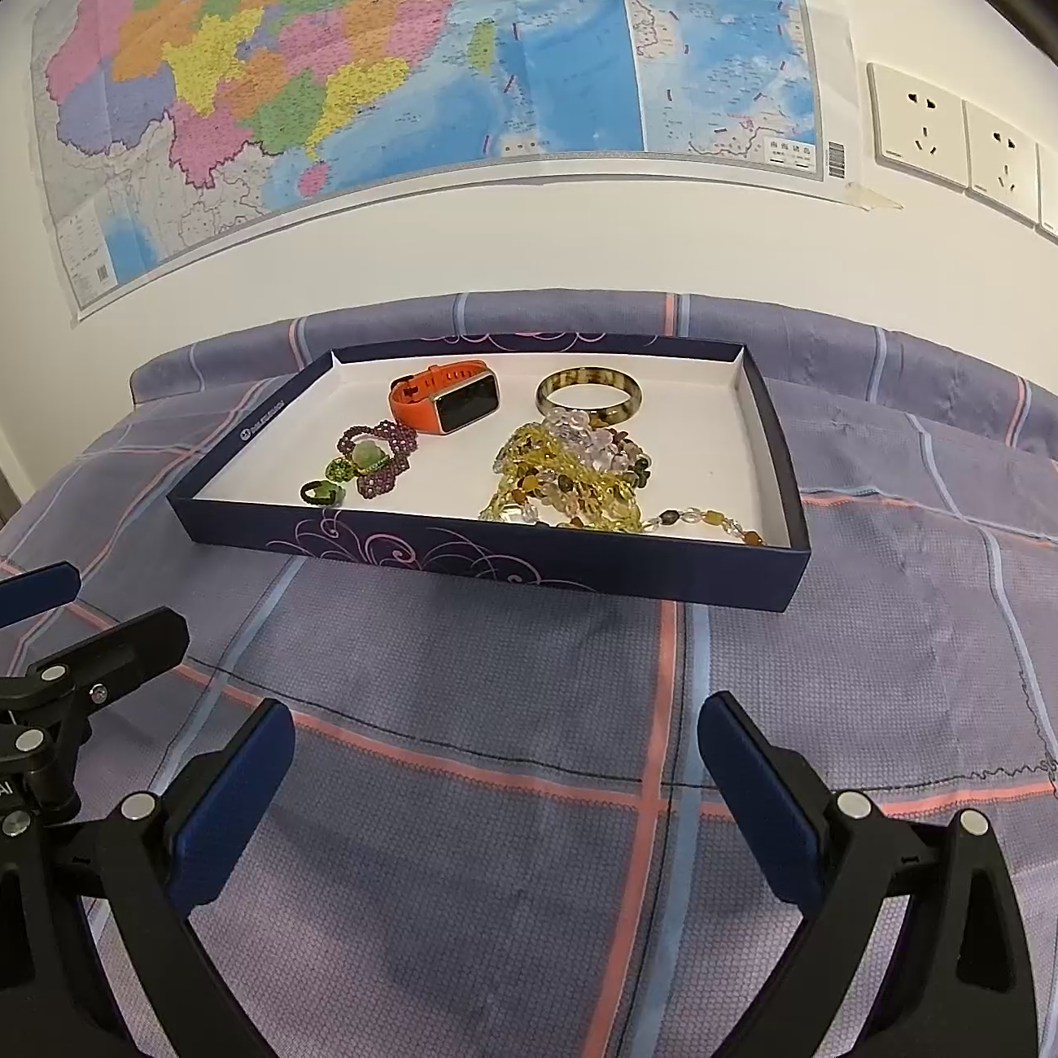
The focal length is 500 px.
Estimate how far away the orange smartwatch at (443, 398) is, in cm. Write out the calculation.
Physical span ≈ 6.2 cm
Edges: (393, 416), (496, 380)
Span in the image = √((496 - 393)² + (416 - 380)²) = 109 px
Distance = focal length × physical span / span in the image = 500 × 6.2 / 109 = 28.4 cm
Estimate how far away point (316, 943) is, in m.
0.102
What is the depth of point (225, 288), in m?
0.418
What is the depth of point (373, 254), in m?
0.364
